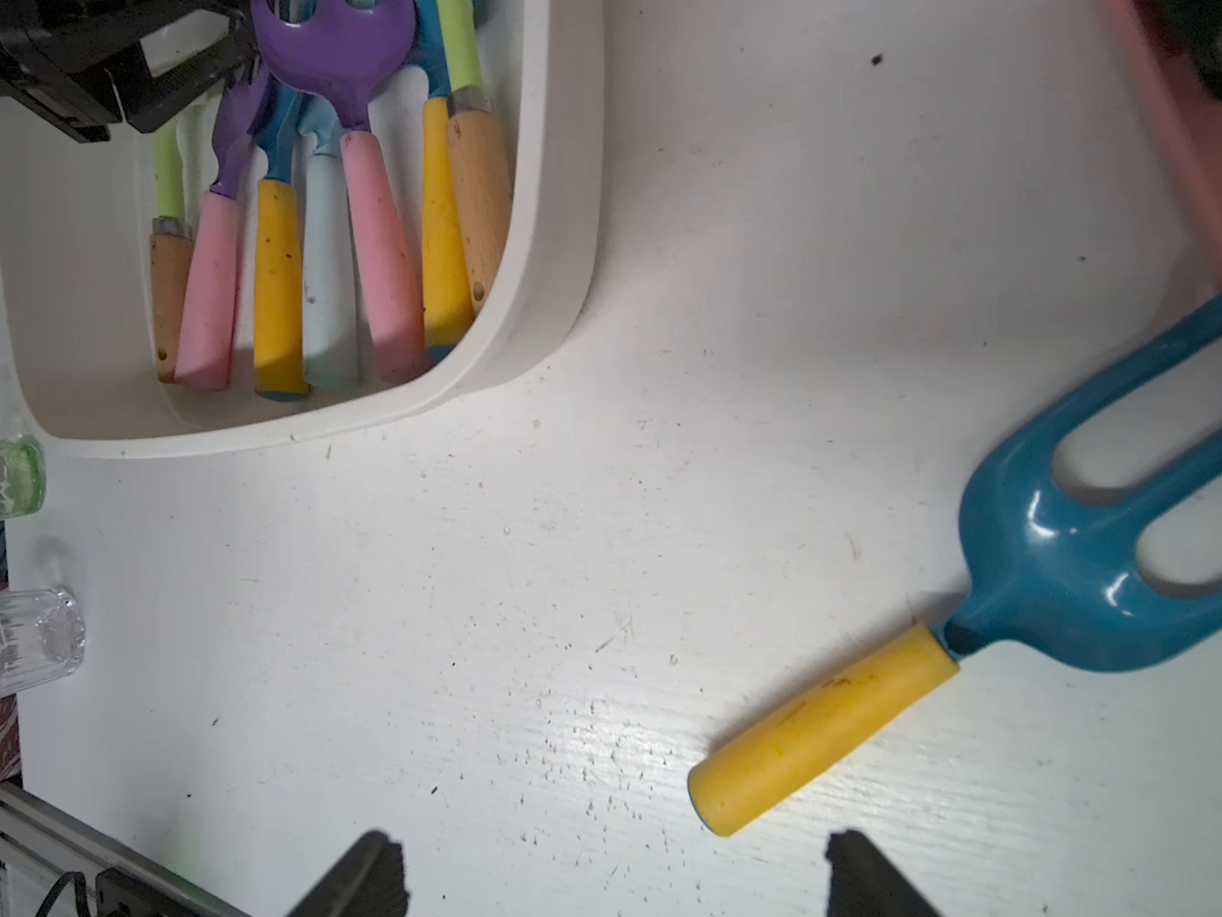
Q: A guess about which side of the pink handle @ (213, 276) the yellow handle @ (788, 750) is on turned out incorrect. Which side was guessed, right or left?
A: Left
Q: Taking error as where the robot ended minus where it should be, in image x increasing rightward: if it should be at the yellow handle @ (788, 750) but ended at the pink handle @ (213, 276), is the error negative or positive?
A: Negative
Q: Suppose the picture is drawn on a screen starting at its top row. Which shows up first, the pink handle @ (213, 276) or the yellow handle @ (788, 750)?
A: The pink handle
